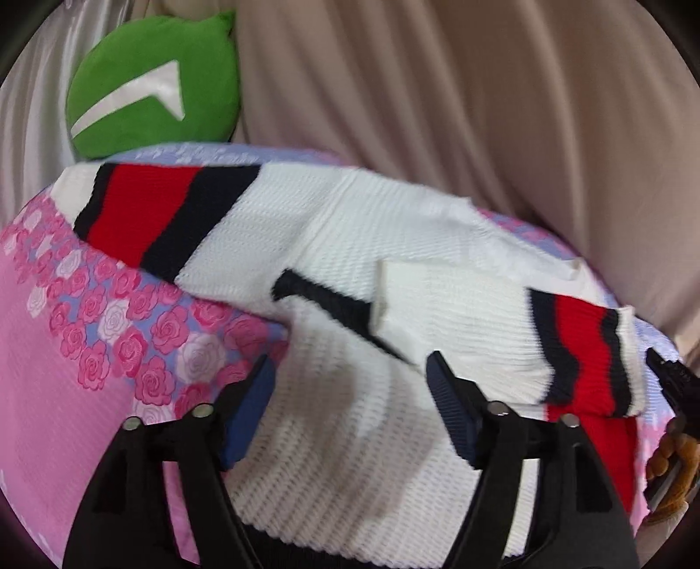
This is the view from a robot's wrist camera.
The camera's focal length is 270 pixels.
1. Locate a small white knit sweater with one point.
(333, 228)
